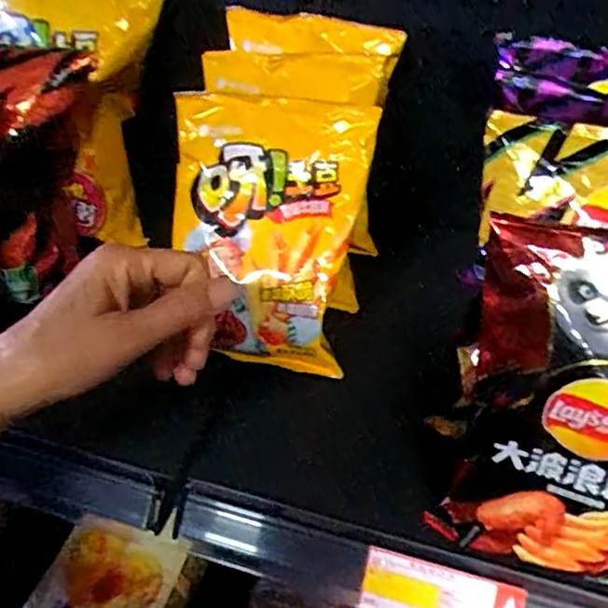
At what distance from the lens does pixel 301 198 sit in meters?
0.475

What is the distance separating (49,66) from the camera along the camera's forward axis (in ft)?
1.428

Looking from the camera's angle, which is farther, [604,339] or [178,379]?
[178,379]

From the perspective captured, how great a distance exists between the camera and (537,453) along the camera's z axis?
320 millimetres

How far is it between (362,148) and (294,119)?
5.8 cm

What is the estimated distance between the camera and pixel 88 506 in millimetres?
421

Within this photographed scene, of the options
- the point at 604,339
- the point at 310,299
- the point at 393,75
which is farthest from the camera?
the point at 393,75

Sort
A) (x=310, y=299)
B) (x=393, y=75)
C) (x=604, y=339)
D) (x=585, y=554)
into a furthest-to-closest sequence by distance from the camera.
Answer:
(x=393, y=75), (x=310, y=299), (x=585, y=554), (x=604, y=339)

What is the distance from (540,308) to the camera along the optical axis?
0.295 metres

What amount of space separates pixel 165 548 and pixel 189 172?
40.5 cm

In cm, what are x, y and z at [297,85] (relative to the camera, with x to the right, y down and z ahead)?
(-0.5, -18.8, 52.6)

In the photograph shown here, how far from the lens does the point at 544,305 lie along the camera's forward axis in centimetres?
29.4

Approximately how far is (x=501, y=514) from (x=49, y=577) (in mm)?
506

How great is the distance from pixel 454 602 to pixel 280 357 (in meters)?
0.212

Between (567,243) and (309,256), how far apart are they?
0.696ft

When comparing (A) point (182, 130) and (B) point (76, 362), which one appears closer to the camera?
(B) point (76, 362)

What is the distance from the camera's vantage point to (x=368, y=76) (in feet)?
1.542

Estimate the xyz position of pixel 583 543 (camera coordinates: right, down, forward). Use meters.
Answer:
(0.152, 0.130, 0.332)

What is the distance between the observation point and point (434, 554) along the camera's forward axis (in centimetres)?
38.1

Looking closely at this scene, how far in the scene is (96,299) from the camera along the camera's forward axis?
0.316 meters

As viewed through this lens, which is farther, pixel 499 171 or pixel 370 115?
pixel 370 115

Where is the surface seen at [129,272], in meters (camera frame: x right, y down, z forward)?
(-0.095, -0.017, 0.332)

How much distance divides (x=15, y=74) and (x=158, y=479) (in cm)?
29.5
